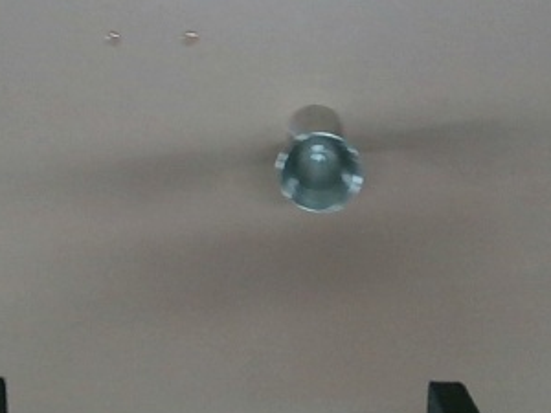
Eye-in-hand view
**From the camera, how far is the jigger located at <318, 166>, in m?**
Approximately 0.426 meters

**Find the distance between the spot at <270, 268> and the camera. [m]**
Approximately 0.558 meters

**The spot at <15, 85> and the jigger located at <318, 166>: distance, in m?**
Approximately 0.241 meters

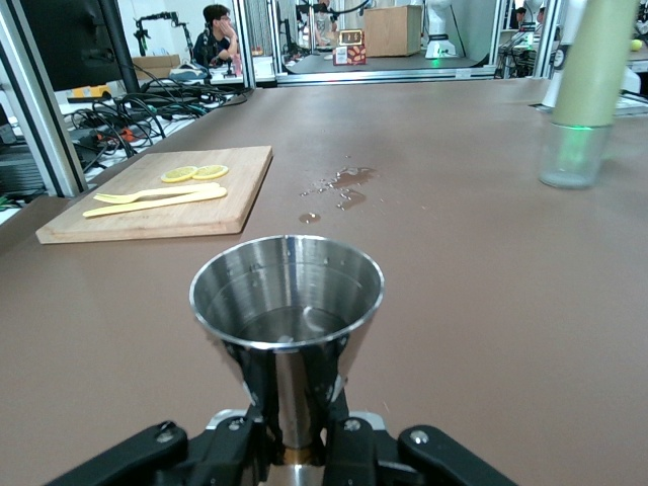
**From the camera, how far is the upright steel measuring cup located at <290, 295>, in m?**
Approximately 0.127 meters

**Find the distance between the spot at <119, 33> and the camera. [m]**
Approximately 1.166 meters

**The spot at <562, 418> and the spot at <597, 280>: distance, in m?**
Approximately 0.173 meters

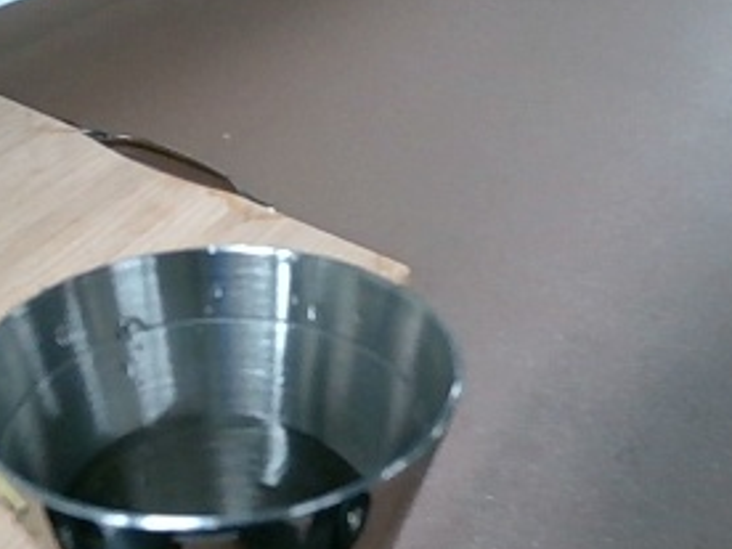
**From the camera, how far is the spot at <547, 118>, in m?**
Approximately 0.532 meters

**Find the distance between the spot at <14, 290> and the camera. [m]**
Approximately 0.348 meters

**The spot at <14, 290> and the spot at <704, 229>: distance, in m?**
Approximately 0.300 meters

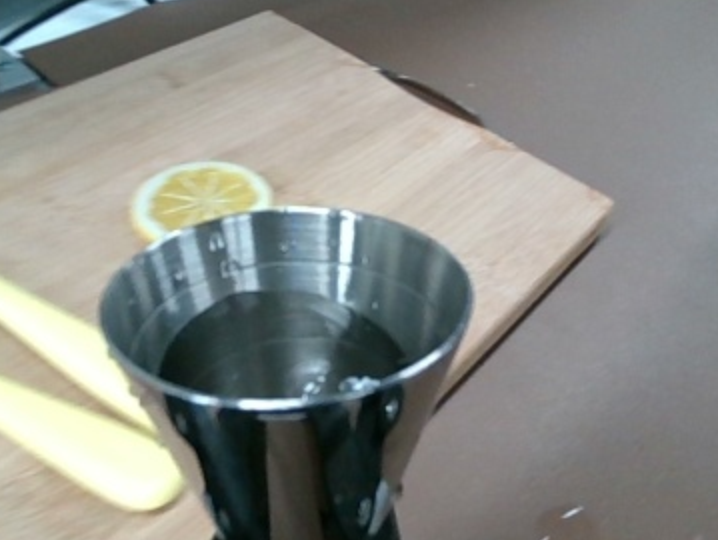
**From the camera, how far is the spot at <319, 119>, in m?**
Approximately 0.398 meters

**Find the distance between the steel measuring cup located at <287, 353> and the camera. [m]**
Approximately 0.123 meters

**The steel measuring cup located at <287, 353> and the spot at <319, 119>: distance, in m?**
Approximately 0.290 meters

